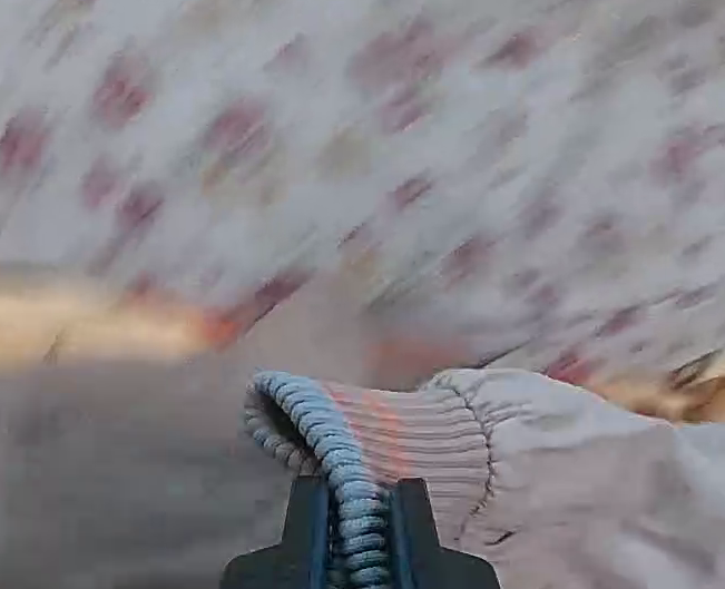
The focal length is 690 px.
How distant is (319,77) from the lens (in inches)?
13.70

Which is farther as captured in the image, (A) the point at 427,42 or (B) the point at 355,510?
(A) the point at 427,42

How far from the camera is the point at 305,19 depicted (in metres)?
0.340

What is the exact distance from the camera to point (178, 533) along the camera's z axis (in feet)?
0.742

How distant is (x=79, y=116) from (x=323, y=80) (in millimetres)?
126

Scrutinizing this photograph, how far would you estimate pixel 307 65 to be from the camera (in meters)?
0.344

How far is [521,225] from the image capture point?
417 millimetres

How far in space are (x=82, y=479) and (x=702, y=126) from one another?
0.492m

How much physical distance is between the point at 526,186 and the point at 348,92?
12.9cm

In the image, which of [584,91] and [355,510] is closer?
[355,510]

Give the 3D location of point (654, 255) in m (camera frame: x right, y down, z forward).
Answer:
(0.212, -0.031, 0.471)

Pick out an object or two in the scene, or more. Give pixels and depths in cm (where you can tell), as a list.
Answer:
- beige jacket (27, 557): 19.4 cm
- sleeve (642, 488)

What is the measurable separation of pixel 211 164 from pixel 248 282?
6.6 cm

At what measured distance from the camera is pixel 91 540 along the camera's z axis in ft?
0.688

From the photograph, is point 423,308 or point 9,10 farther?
point 423,308

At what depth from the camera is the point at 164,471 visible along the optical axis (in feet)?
0.819

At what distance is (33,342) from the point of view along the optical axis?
30.2 centimetres

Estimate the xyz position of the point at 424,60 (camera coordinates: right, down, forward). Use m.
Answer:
(0.035, -0.133, 0.374)
